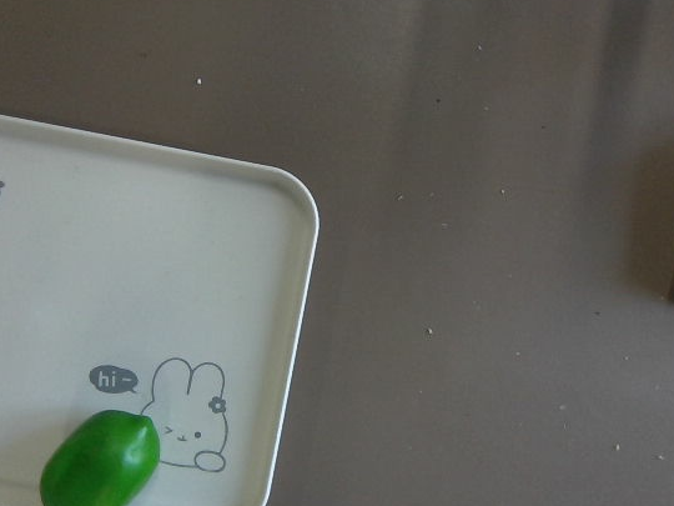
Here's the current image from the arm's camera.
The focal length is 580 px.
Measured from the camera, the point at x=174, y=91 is 35.9 cm away.
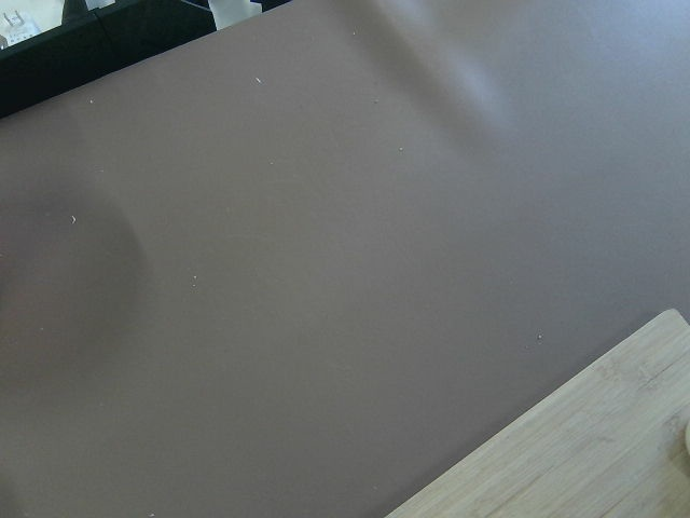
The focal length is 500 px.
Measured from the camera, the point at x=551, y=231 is 46.2 cm away.
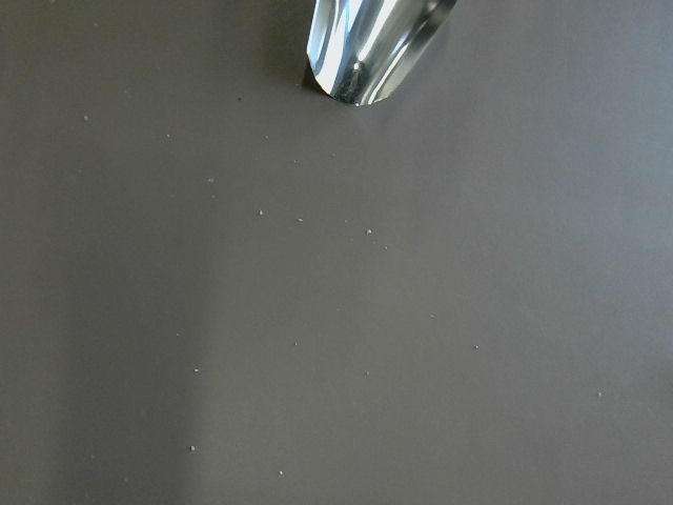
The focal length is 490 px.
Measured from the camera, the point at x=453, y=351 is 37.2 cm away.
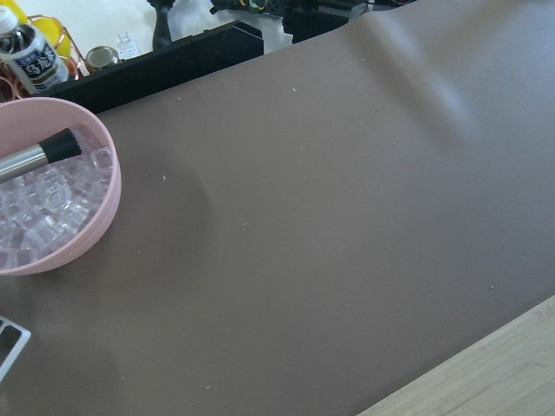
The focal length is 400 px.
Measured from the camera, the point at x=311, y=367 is 43.1 cm away.
